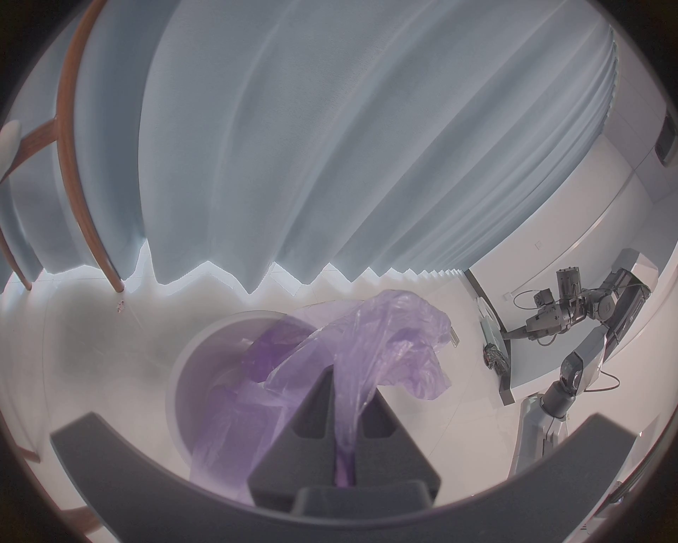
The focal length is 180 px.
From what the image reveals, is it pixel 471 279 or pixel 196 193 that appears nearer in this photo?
pixel 196 193

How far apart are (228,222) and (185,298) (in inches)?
10.45

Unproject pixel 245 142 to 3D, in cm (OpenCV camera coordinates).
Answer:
(-13.2, -18.3, 20.7)

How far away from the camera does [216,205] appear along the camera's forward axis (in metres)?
0.299

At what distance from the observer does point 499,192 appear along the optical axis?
60.6 centimetres

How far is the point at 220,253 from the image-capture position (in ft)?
1.267

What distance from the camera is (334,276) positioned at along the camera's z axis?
0.704 metres

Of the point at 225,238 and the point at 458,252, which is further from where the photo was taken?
the point at 458,252

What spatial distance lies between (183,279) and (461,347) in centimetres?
137.8

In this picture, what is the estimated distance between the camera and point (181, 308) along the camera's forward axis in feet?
1.241

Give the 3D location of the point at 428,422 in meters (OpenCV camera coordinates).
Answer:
(0.334, 0.560, 0.518)

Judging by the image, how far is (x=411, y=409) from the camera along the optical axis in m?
0.532

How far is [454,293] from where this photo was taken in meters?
1.372

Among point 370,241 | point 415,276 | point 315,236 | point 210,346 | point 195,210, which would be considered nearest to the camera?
point 210,346

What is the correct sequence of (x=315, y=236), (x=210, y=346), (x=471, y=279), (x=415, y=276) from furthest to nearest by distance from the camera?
(x=471, y=279), (x=415, y=276), (x=315, y=236), (x=210, y=346)

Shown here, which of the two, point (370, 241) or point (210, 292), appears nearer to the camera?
point (210, 292)

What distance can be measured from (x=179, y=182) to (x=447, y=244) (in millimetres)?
1027

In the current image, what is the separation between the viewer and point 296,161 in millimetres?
225

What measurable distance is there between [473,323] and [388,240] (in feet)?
4.321

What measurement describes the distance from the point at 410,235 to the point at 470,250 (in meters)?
0.938

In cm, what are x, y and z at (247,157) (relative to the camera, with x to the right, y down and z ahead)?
(-13.5, -16.8, 22.3)

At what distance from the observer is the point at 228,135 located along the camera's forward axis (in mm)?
198

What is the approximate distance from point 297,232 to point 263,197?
0.133 metres
